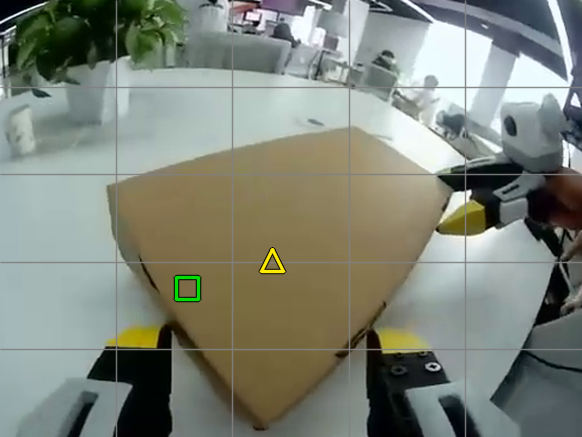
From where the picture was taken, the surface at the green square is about 3.8 inches away.
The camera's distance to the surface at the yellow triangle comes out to 4.7 inches.
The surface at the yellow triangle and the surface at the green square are 1.7 inches apart.
